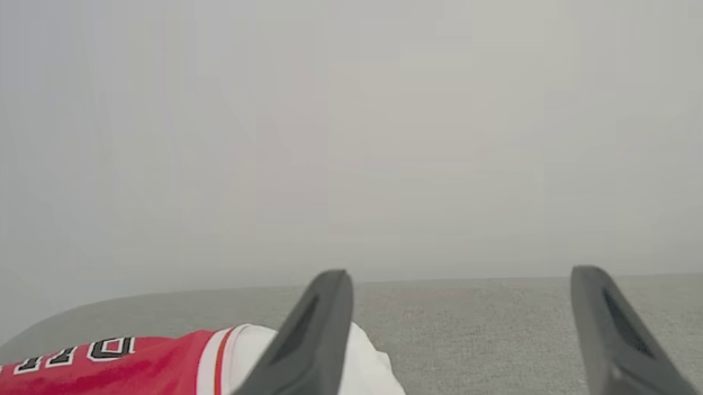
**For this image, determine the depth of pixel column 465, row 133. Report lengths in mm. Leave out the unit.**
545

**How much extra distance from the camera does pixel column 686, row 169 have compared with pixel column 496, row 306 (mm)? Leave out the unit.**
142

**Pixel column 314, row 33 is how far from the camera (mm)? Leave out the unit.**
522

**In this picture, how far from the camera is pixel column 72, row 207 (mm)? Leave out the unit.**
609

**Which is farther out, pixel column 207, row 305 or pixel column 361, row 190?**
pixel column 361, row 190

